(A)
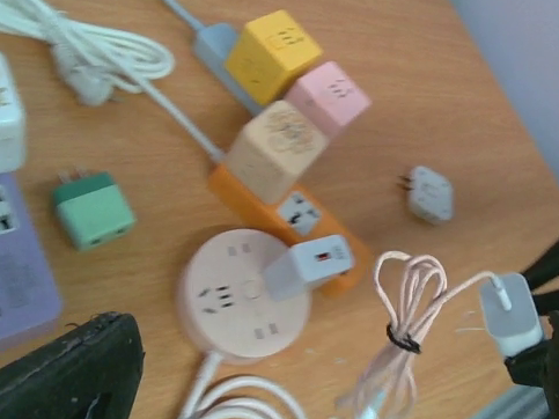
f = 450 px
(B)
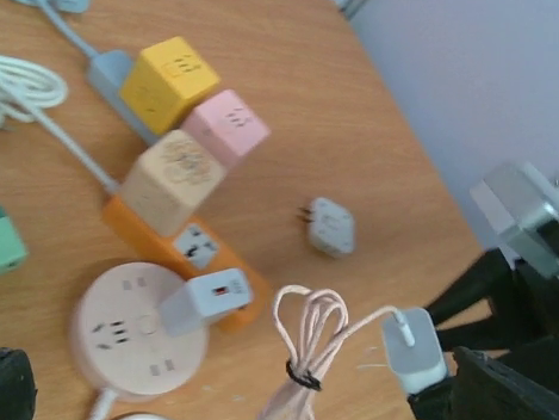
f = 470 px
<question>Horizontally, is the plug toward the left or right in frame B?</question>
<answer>Right</answer>
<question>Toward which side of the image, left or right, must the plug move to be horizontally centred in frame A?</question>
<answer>Left</answer>
